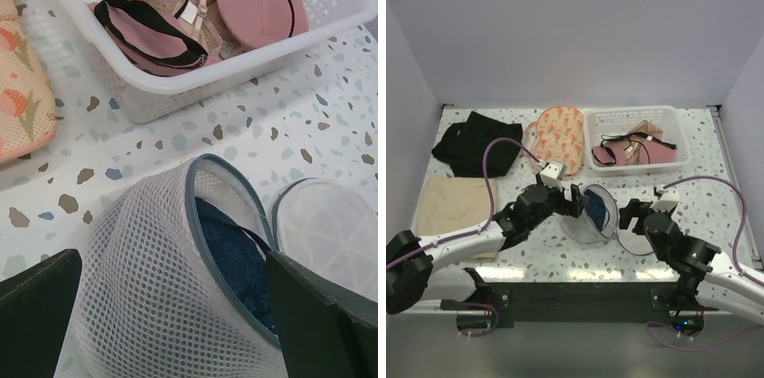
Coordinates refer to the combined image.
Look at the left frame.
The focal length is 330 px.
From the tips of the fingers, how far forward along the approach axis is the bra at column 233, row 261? approx. 4.3cm
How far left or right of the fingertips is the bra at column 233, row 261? right: 3.7cm
